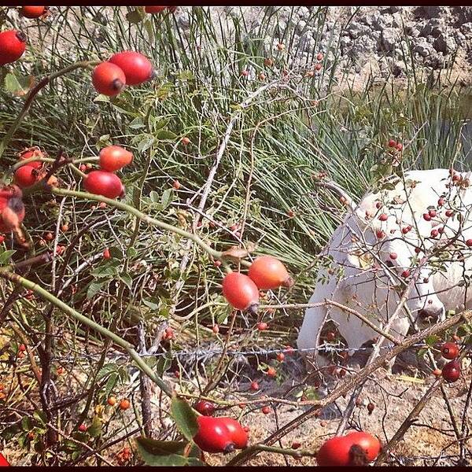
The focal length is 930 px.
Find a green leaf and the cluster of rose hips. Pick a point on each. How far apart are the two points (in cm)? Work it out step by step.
Green leaf: pixel (165, 452), depth ~ 41.2 cm
Cluster of rose hips: pixel (255, 282), depth ~ 44.2 cm
Offset across the image ~ 8.4 cm
Depth offset = 44.2 - 41.2 = 3.0 cm
Straight-line distance = sqrt(offset across the image**2 + depth offset**2) = sqrt(8.4**2 + 3.0**2) = 8.9 cm
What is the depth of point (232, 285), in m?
0.43
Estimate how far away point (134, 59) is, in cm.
45.7
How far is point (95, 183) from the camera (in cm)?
45.5
